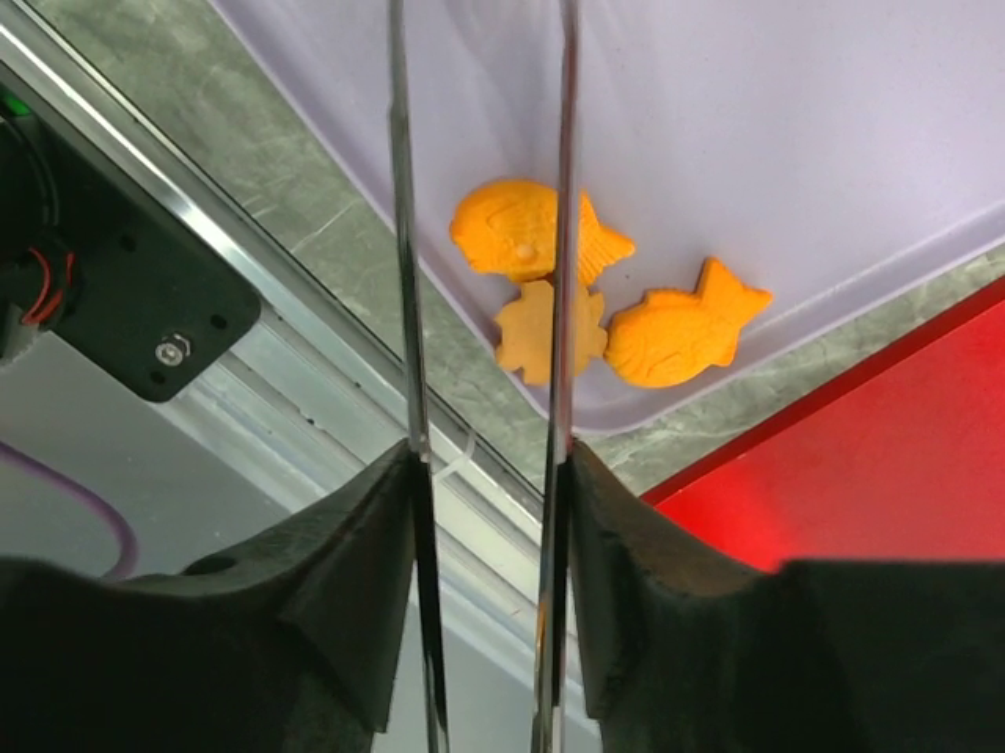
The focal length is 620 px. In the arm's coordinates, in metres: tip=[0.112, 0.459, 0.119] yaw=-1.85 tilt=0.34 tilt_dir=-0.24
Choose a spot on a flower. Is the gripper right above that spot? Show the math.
Flower: at (542, 334)
Going straight down, the gripper lands at: (505, 304)
Gap right in the image ≈ 0.013 m
Gap up in the image ≈ -0.012 m
Image right, in the arm's axes = (cos(yaw), sin(yaw)) = (cos(-1.85), sin(-1.85)) = (-0.276, -0.961)
Image up, in the arm's axes = (-sin(yaw), cos(yaw)) = (0.961, -0.276)
Move = gap right · image right + gap up · image up = 0.013 · (-0.276, -0.961) + (-0.012) · (0.961, -0.276) = (-0.015, -0.009) m
New position = tip + move = (0.112, 0.459) + (-0.015, -0.009) = (0.097, 0.450) m
Length of the move = √((-0.015)² + (-0.009)²) = 0.017 m
Lined up (within 0.02 m)? 0.017 < 0.02, so yes
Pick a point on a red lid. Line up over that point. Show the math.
Red lid: at (897, 455)
Going straight down, the gripper lands at: (505, 304)
Gap right in the image ≈ 0.175 m
Gap up in the image ≈ -0.082 m
Image right, in the arm's axes = (cos(yaw), sin(yaw)) = (cos(-1.85), sin(-1.85)) = (-0.276, -0.961)
Image up, in the arm's axes = (-sin(yaw), cos(yaw)) = (0.961, -0.276)
Move = gap right · image right + gap up · image up = 0.175 · (-0.276, -0.961) + (-0.082) · (0.961, -0.276) = (-0.127, -0.146) m
New position = tip + move = (0.112, 0.459) + (-0.127, -0.146) = (-0.015, 0.313) m
Length of the move = √((-0.127)² + (-0.146)²) = 0.194 m
Lined up already (within 0.02 m)? 0.194 ≥ 0.02, so no
